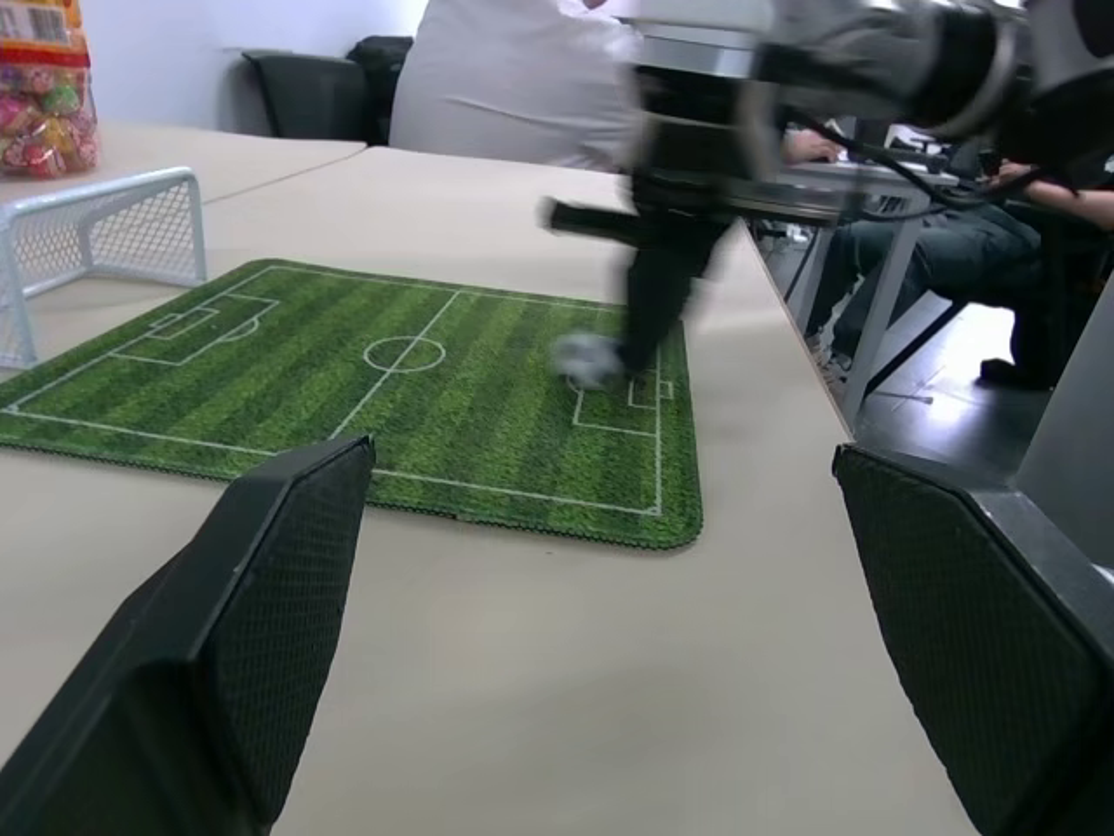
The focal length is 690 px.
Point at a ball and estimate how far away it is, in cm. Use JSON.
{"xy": [587, 359], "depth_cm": 28.1}
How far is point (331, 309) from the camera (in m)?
0.325
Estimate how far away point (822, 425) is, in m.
0.265
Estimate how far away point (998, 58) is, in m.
0.282
